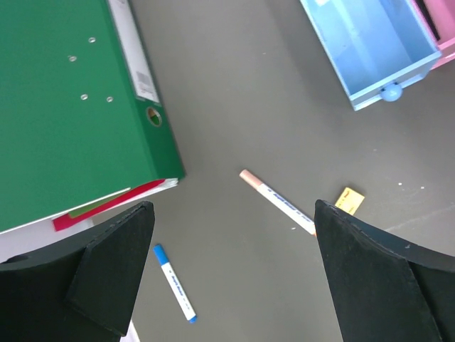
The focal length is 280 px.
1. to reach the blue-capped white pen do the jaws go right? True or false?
False.
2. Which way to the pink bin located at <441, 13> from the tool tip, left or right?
Right.
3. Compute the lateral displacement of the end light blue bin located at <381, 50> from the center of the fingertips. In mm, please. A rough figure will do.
162 millimeters to the right.
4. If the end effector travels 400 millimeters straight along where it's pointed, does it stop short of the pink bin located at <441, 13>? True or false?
False.
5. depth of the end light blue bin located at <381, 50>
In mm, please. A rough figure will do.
Approx. 302 millimeters.
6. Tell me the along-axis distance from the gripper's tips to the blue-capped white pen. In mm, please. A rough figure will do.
Approx. 59 millimeters.
